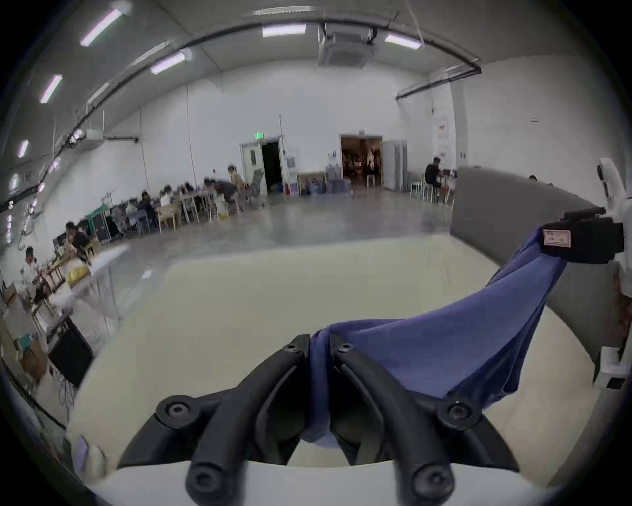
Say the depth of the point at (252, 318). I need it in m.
I'd say 0.61 m.
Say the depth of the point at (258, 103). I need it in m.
I'd say 4.91 m.
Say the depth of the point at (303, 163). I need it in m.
I'd say 6.09 m.
